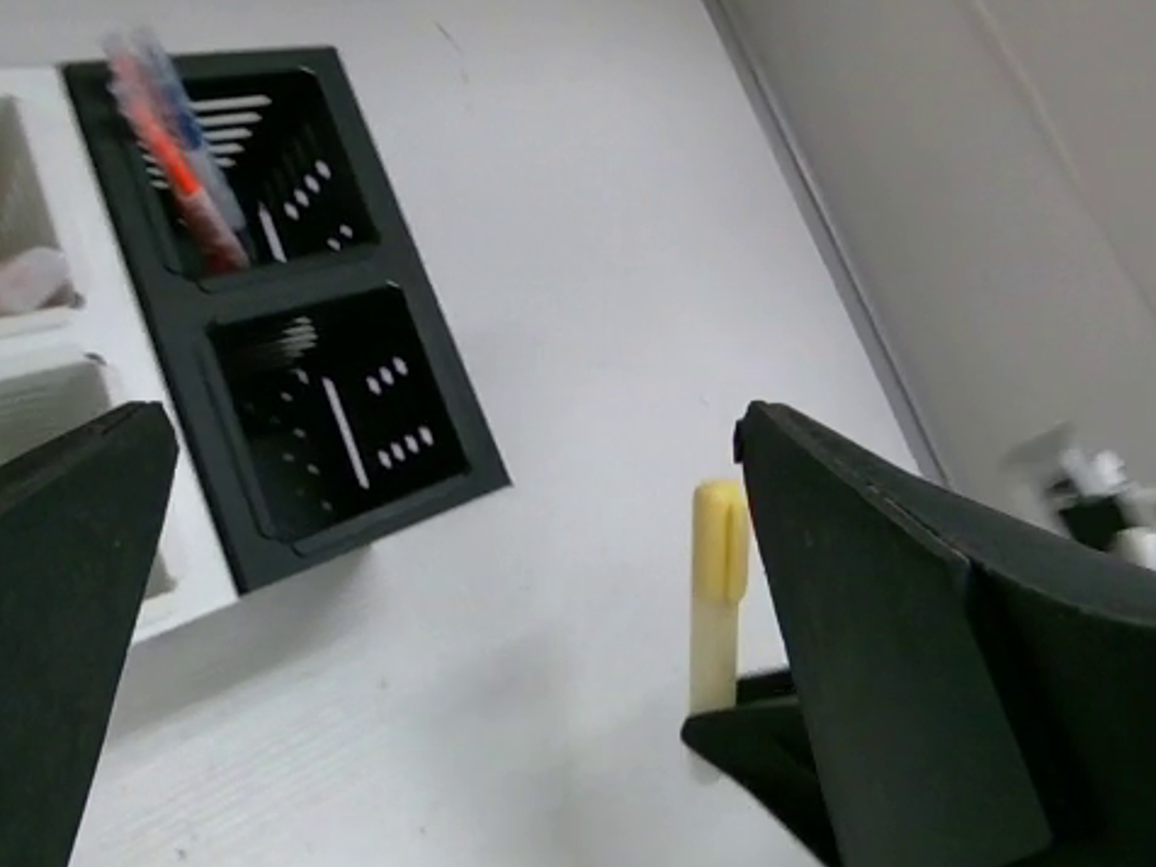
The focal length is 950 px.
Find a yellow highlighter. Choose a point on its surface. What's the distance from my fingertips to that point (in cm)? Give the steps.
Where the fingertips would meet: at (455, 421), depth ≈ 14.9 cm
Yellow highlighter: at (720, 516), depth ≈ 35.2 cm
Ahead = object depth - fingertip depth = 35.2 - 14.9 = 20.3 cm
Right of the fingertips ≈ 9.0 cm
Down from the fingertips ≈ 5.7 cm
Straight-line distance = √(ahead² + right² + down²) = √(20.3² + 9.0² + 5.7²) = 22.9 cm
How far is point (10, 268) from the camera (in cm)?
28.2
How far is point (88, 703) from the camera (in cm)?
12.0
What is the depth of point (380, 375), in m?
0.38
